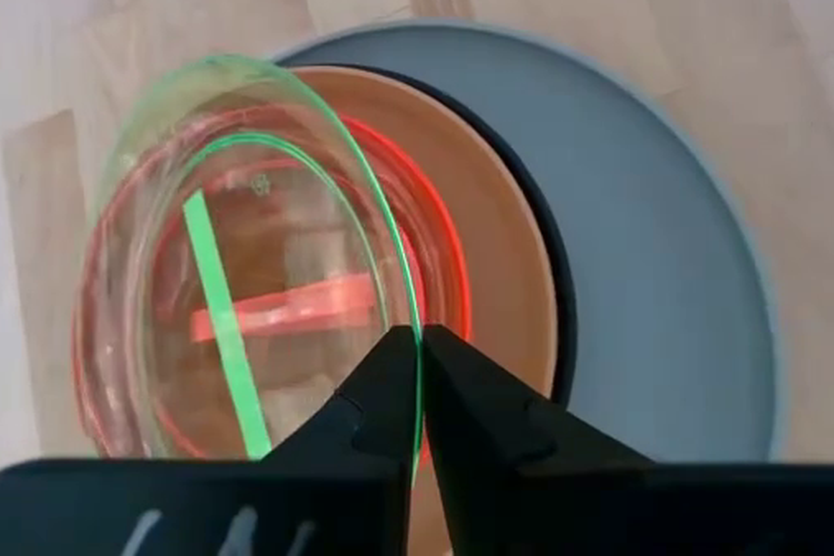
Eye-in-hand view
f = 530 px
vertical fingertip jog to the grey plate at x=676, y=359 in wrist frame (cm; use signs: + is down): 3.9
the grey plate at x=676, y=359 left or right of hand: right
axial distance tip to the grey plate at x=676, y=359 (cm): 6.7
